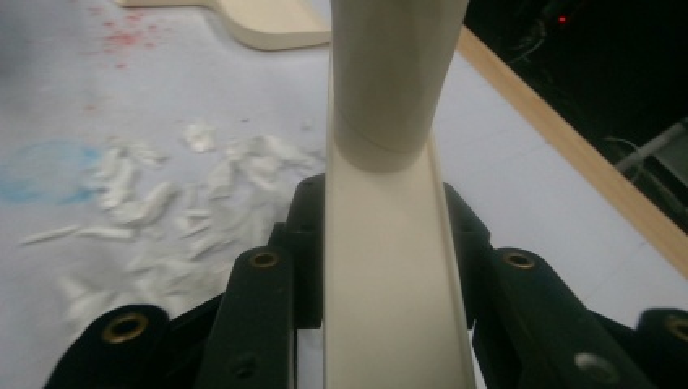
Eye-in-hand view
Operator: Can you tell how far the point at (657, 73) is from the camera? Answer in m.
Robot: 1.271 m
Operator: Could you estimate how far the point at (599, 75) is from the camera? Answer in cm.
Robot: 145.3 cm
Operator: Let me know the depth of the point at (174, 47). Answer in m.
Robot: 0.276 m
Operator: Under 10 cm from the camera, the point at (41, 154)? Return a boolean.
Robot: false
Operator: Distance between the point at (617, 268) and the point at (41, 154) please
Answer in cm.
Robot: 40.8 cm
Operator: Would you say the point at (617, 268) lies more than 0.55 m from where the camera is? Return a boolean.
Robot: false
